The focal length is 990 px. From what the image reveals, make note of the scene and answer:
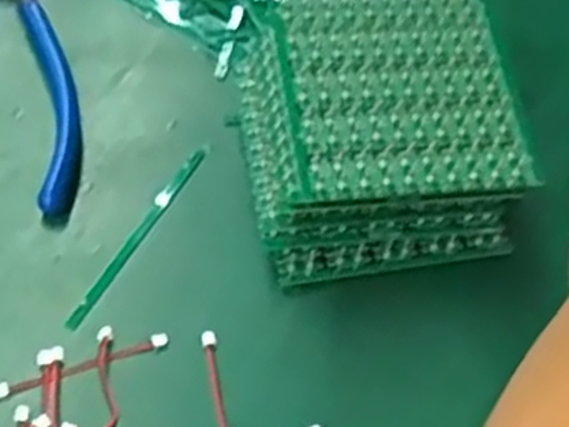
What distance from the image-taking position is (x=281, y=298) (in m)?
0.357

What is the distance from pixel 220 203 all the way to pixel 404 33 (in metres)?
0.092

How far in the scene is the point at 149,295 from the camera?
35.0 cm

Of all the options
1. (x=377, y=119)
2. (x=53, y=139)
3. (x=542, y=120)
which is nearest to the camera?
(x=377, y=119)

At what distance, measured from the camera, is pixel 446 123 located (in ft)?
1.121

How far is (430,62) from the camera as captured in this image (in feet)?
1.165

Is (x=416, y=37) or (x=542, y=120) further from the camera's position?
(x=542, y=120)

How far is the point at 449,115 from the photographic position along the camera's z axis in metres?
0.343

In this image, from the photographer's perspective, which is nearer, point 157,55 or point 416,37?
point 416,37

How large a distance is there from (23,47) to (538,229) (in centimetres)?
21.8

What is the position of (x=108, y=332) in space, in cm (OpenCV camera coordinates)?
(-6.0, 4.1, 33.9)

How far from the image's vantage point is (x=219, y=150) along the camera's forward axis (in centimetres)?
38.7

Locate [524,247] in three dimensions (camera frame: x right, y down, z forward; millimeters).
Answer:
(90, 13, 368)

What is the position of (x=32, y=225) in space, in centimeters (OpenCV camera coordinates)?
(-9.1, 0.5, 36.5)

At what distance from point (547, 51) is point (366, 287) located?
150mm

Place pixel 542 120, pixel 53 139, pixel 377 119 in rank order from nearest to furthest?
1. pixel 377 119
2. pixel 53 139
3. pixel 542 120

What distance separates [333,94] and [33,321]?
5.05 inches

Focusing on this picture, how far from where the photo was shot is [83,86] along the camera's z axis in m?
0.409

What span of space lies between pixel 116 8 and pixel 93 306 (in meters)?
0.148

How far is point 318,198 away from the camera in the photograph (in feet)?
1.061

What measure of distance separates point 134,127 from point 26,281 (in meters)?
0.079

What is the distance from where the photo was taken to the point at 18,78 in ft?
1.325

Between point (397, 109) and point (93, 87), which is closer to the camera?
point (397, 109)
